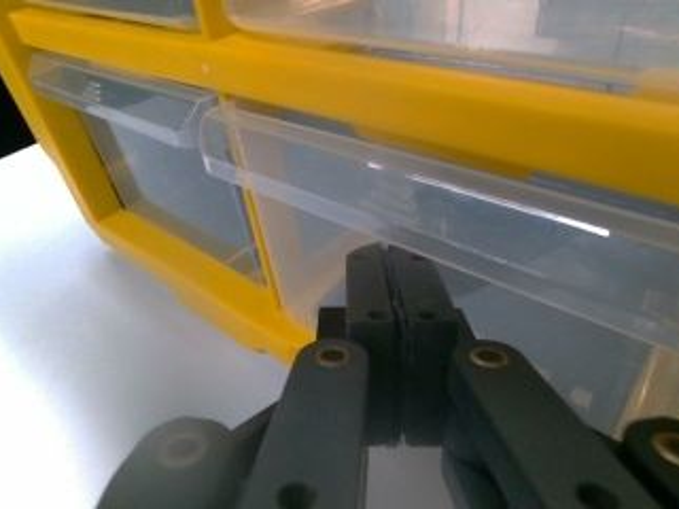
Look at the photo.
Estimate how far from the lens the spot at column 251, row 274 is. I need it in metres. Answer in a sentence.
The spot at column 251, row 274 is at a depth of 0.184 metres.
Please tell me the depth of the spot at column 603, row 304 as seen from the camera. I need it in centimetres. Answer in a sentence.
The spot at column 603, row 304 appears at a camera distance of 6.4 centimetres.
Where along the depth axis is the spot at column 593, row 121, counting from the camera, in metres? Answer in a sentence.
The spot at column 593, row 121 lies at roughly 0.067 metres from the camera.
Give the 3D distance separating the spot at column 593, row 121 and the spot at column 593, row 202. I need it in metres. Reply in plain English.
Straight-line distance, the spot at column 593, row 121 to the spot at column 593, row 202: 0.013 metres.
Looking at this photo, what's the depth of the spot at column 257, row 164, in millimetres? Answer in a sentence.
The spot at column 257, row 164 appears at a camera distance of 124 millimetres.
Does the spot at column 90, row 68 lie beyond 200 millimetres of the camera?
no
